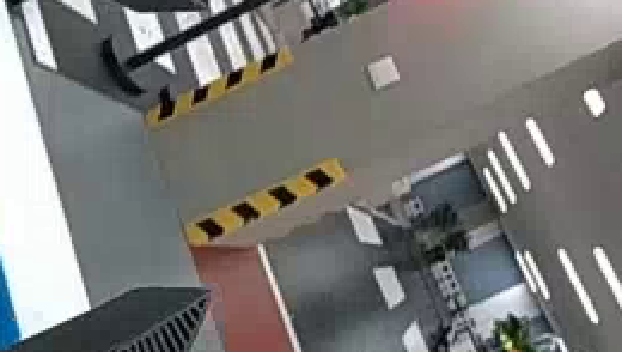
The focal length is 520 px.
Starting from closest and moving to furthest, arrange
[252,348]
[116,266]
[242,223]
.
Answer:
[116,266] < [242,223] < [252,348]

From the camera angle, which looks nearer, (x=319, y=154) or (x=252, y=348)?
(x=319, y=154)

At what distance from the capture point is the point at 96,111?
2367 mm

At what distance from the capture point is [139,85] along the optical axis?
281.5 centimetres

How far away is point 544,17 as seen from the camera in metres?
2.238

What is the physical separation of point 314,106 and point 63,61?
106.0 centimetres

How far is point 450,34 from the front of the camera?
2360 mm

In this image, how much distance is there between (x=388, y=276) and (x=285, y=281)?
4546mm

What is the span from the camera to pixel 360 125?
2.412 meters

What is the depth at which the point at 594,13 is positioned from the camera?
217.1cm

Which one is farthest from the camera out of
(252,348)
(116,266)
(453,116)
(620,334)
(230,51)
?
(620,334)

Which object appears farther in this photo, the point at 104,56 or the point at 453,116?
the point at 104,56

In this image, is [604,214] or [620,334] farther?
[620,334]

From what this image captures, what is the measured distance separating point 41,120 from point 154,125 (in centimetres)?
74.2

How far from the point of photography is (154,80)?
10.073ft

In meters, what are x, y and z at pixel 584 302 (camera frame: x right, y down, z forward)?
(4.378, 2.055, 7.850)

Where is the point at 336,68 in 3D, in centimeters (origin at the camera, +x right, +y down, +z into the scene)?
(12.6, -52.1, 250.1)

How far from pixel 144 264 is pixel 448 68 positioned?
1540 millimetres

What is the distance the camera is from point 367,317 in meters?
5.429

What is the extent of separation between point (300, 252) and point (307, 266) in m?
0.130

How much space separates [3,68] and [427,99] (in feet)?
6.308

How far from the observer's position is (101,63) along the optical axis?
8.506 feet

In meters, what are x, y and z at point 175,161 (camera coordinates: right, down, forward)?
(-0.639, -0.074, 2.654)
